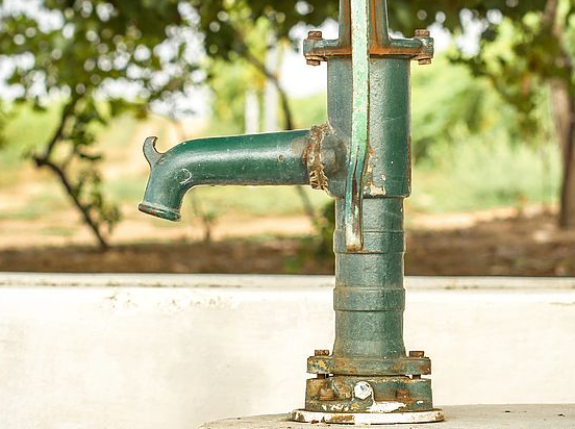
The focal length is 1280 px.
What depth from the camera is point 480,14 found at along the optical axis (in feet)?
17.4

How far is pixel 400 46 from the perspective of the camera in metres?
1.37

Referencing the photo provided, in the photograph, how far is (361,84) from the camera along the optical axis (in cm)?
126

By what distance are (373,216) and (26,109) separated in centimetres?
1467

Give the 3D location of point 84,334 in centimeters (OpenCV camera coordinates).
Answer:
(-31, 19, 199)

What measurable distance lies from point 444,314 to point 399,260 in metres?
0.61

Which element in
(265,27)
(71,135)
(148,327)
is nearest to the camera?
(148,327)

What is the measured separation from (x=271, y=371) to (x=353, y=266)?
650 millimetres

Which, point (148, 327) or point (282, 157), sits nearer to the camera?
point (282, 157)

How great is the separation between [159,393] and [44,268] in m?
4.68

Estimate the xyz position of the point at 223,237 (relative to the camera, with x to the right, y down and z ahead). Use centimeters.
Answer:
(-46, 17, 922)

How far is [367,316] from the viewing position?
1.38m

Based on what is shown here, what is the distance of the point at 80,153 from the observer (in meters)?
5.69

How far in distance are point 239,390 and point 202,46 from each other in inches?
156

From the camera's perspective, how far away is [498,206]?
12416 millimetres

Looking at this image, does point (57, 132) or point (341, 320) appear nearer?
point (341, 320)

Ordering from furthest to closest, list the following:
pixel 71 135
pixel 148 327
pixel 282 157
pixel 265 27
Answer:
pixel 265 27, pixel 71 135, pixel 148 327, pixel 282 157

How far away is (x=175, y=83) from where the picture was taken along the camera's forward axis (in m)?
6.68

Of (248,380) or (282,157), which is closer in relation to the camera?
(282,157)

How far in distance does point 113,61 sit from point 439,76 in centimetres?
891

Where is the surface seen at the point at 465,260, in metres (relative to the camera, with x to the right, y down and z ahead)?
(0.96, 0.25, 6.91)

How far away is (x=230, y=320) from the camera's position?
6.52 ft

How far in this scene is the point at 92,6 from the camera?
5.92 metres
